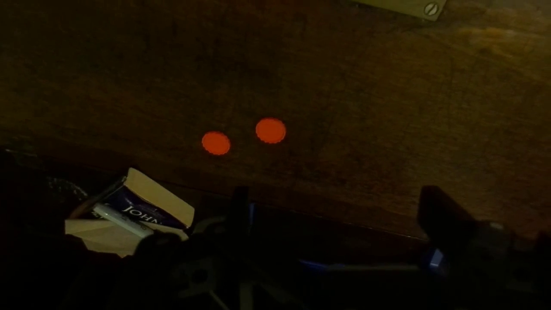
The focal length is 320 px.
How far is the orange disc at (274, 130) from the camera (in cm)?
33.0
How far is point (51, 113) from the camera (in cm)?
36.8
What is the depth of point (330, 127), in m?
0.32
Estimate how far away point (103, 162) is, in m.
0.41
